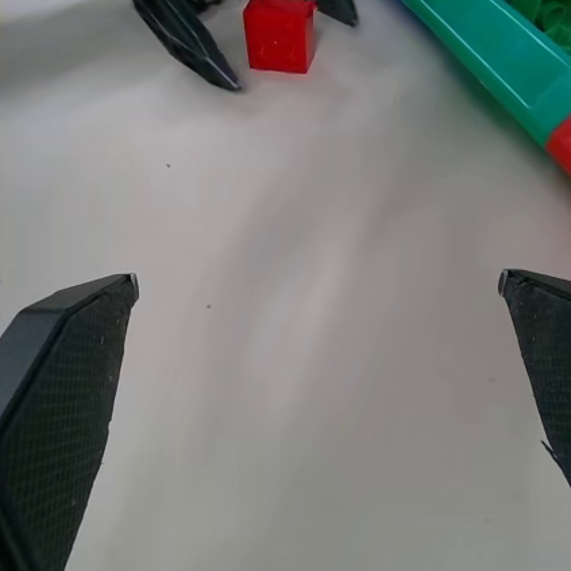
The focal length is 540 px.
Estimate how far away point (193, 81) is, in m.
0.284
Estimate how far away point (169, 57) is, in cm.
29.8
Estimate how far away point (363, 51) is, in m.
0.293
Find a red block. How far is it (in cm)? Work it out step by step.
Position in the image: (278, 23)
Opposite edges: (245, 32), (313, 34)
Span in pixels = sqrt((313 - 245)^2 + (34 - 32)^2) = 68 px
True span ≈ 3.3 cm
Distance = focal length * true span / span in pixels = 540 * 3.3 / 68 = 26.2 cm
